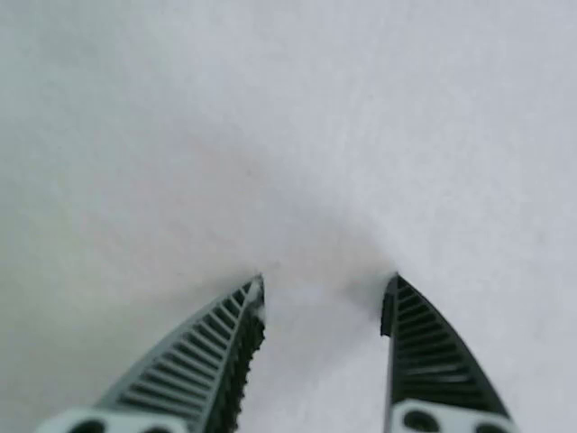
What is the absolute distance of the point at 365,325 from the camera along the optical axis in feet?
0.476

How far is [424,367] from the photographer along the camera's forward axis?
94 mm

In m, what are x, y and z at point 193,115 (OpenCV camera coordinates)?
(-0.026, -0.029, 0.124)

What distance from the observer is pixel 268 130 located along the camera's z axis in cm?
12.5

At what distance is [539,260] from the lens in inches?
5.41

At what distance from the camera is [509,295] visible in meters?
0.141

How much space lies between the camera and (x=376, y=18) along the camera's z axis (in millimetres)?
117

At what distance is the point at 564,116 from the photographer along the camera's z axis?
0.125 metres

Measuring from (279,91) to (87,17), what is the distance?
0.189 feet

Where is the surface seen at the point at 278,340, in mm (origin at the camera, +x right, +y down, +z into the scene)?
(0, 46, 147)

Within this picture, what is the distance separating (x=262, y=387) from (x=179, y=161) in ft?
0.289

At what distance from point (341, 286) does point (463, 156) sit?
57 mm

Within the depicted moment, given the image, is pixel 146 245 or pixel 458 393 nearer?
pixel 458 393

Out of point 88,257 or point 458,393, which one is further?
point 88,257

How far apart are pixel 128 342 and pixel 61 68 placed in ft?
0.307

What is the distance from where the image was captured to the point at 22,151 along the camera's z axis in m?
0.127

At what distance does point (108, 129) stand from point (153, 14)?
3.6cm

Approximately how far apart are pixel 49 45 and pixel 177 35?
1.46 inches

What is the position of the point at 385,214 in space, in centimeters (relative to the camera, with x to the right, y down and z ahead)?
(3.4, 0.1, 13.3)

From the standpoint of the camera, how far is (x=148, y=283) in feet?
0.462

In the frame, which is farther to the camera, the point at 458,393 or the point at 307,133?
the point at 307,133
